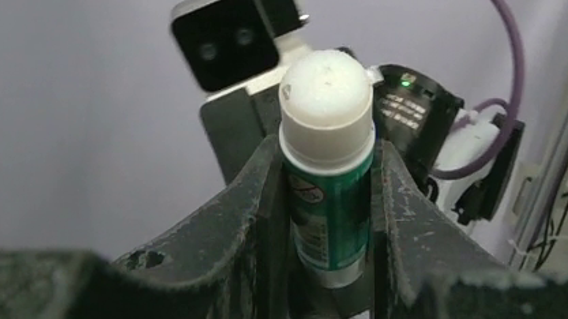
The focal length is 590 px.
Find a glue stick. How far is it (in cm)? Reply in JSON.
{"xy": [324, 89], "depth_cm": 10.6}
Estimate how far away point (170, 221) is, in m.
0.857
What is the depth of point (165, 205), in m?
0.853
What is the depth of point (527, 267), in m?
0.899
